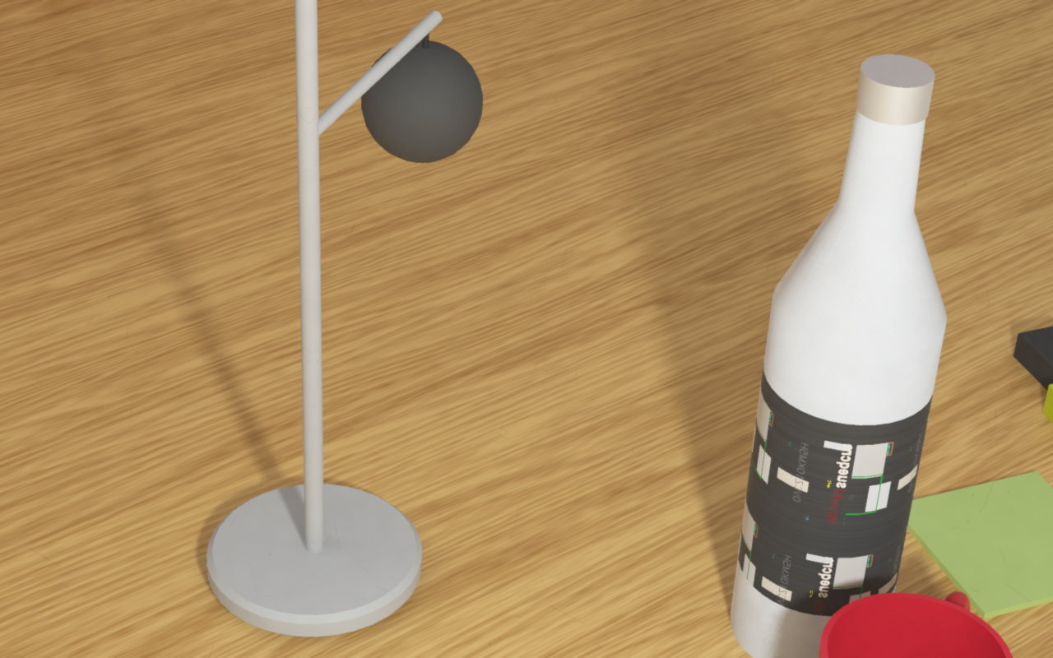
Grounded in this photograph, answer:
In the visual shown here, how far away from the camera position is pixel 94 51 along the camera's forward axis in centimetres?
147.7

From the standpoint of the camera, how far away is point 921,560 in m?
1.045

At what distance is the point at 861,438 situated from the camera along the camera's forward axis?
88.9cm

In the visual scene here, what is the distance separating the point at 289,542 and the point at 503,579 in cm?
10.8

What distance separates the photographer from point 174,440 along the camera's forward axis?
3.609 ft

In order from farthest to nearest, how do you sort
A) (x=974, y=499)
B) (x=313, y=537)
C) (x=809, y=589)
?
(x=974, y=499), (x=313, y=537), (x=809, y=589)

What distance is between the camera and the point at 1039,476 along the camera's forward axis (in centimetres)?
110.2

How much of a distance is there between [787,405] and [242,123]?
2.009ft

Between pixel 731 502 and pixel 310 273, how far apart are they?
0.935 ft

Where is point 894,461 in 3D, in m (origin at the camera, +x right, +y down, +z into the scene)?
(0.162, 0.059, 0.903)

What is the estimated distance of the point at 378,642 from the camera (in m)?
0.976

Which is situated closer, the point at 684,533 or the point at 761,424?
the point at 761,424

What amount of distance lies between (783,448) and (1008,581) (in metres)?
0.190

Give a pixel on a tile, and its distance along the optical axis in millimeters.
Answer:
(992, 541), 1054 millimeters

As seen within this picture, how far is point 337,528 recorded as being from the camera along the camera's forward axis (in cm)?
102.3

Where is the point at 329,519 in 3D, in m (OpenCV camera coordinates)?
(-0.099, 0.096, 1.029)

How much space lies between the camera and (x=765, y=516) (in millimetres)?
936

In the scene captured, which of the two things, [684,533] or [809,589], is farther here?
[684,533]
